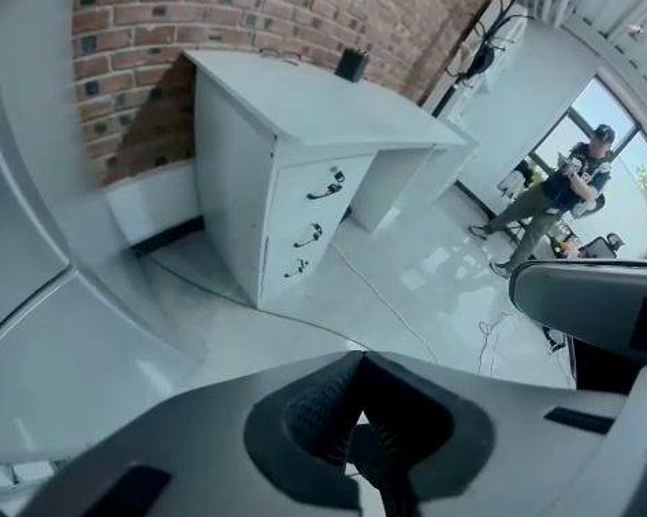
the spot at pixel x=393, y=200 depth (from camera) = 1.076 metres.
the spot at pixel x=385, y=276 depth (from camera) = 1.127 metres.
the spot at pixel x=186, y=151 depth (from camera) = 0.661 metres.
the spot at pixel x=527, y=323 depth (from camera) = 1.299 metres.
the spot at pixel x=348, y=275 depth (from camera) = 1.058 metres.
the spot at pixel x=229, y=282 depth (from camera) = 0.862 metres.
